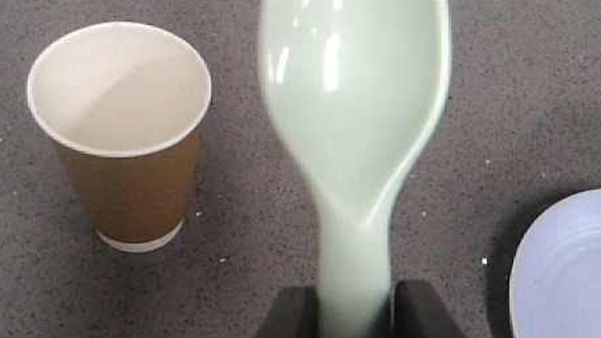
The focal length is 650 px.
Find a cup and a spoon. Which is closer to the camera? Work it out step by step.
Cup: pixel (117, 89), depth ≈ 38.6 cm
Spoon: pixel (356, 40), depth ≈ 13.3 cm
Depths: 13.3 < 38.6
Closer to the camera: spoon
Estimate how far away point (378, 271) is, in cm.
11.4
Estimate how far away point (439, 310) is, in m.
0.10
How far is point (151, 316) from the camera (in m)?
0.40
